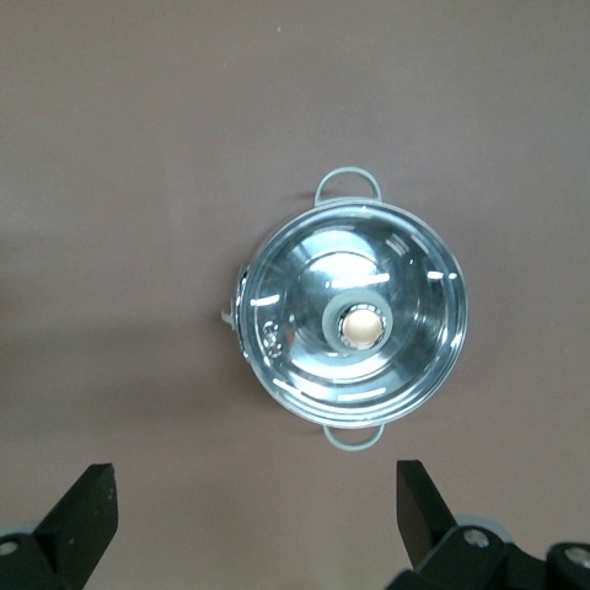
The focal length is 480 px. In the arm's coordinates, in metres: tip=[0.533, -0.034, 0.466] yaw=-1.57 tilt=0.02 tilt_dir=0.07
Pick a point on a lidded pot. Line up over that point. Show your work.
Lidded pot: at (353, 323)
Where the gripper would land: (276, 312)
Error right in the picture: about 0.075 m
Error up in the picture: about 0.005 m (measured parallel to the ground, though from here the point appears below the landing spot)
Picture right, in the arm's axes = (cos(yaw), sin(yaw)) = (cos(-1.57), sin(-1.57)) = (0.001, -1.000)
Picture up, in the arm's axes = (-sin(yaw), cos(yaw)) = (1.000, 0.001)
Move = error right * picture right + error up * picture up = 0.075 * (0.001, -1.000) + 0.005 * (1.000, 0.001) = (0.005, -0.075) m
New position = tip + move = (0.533, -0.034) + (0.005, -0.075) = (0.538, -0.109) m
Distance to move = sqrt(0.005^2 + (-0.075)^2) = 0.075 m
Lined up before the move (within 0.02 m)? 0.075 >= 0.02, so no
